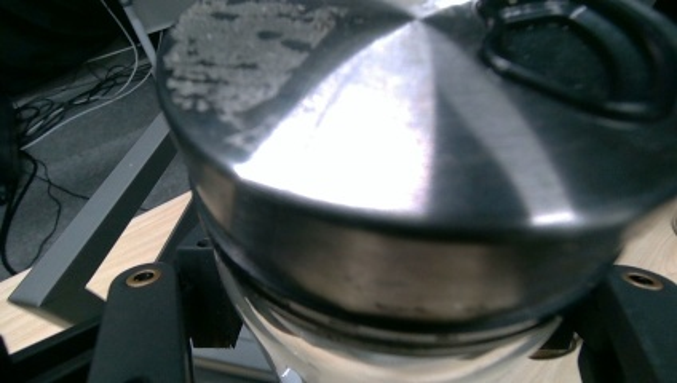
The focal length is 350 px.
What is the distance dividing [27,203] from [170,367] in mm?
1591

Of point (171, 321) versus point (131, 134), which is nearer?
point (171, 321)

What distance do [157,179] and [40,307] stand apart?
0.061 meters

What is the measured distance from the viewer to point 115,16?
5.039 feet

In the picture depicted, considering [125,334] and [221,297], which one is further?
[221,297]

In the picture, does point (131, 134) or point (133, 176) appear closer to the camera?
point (133, 176)

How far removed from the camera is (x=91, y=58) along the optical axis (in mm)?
1655

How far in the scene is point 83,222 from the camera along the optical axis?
0.405 ft

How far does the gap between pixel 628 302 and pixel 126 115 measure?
1807 mm

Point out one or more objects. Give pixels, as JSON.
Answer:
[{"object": "lid", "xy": [399, 144]}]

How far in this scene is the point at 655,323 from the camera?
0.193ft

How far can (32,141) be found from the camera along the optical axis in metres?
1.453

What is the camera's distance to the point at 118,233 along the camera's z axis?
0.132 meters

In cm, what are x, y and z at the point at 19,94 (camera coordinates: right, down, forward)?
(-144.8, -44.0, 156.3)

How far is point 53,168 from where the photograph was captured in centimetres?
132.6

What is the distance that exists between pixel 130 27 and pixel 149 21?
0.241 metres

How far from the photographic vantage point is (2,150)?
1272 mm

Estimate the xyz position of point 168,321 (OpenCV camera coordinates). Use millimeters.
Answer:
(-30, 23, 60)
